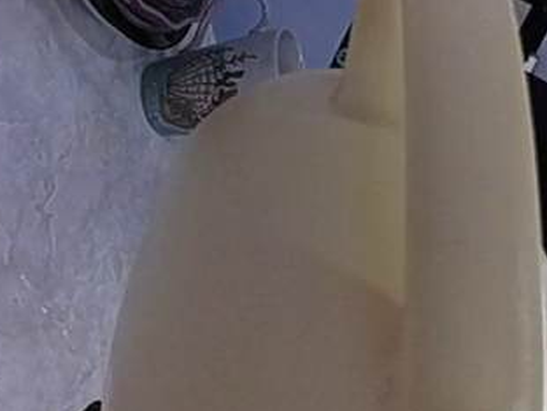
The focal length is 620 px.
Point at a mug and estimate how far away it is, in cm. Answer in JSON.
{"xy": [188, 85], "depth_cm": 54.2}
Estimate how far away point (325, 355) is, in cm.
6.4
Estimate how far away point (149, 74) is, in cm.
56.0
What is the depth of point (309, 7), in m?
0.788
